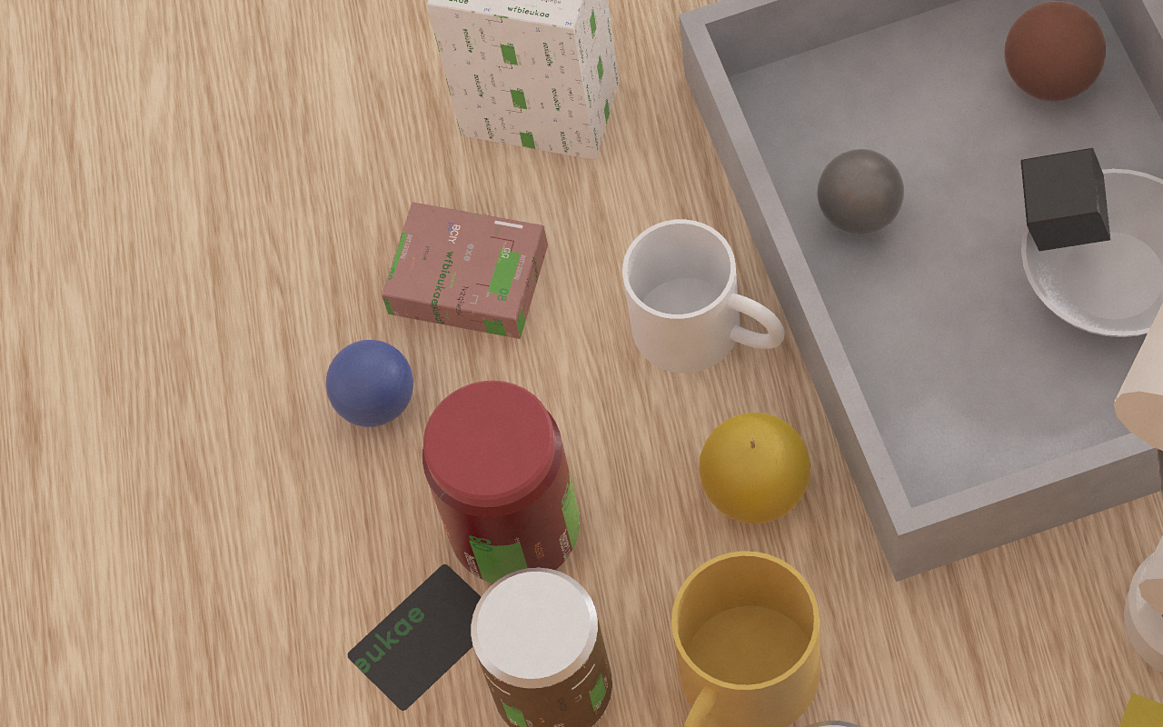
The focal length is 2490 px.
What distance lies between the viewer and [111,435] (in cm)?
164.6

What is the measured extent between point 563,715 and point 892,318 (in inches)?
13.89

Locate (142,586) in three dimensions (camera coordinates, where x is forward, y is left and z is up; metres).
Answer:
(1.596, 0.281, -0.143)

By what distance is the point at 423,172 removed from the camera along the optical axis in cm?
171.4

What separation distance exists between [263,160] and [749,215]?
345mm

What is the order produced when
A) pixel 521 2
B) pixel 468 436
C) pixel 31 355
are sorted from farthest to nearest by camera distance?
pixel 31 355
pixel 521 2
pixel 468 436

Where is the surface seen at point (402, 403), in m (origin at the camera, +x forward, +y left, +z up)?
(1.601, 0.115, -0.025)

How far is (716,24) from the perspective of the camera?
1662 mm

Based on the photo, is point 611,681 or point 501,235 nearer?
point 611,681

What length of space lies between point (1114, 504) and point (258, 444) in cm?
55.1

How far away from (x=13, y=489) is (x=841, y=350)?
0.550m

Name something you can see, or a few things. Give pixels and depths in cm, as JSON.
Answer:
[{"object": "bowl", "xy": [1110, 269], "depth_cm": 162.4}, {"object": "ball", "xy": [1055, 51], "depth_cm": 163.5}]

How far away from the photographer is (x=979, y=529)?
1.516m

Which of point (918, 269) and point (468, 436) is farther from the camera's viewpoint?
point (918, 269)

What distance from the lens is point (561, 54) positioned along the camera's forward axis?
1.595 metres

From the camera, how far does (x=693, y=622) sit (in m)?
1.523

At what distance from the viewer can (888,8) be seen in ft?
5.616

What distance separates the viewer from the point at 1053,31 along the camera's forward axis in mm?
1637
